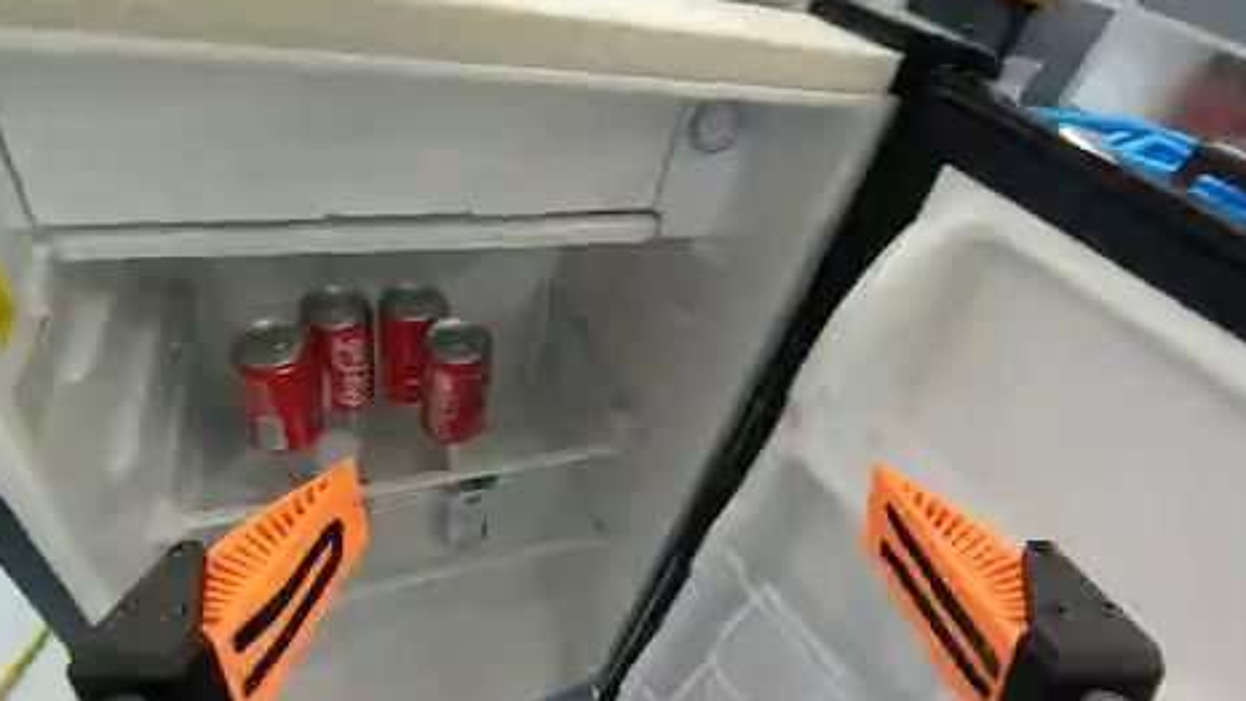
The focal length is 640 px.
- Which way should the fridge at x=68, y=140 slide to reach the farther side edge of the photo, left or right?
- Right.
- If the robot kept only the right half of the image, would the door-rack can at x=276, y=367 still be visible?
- No.
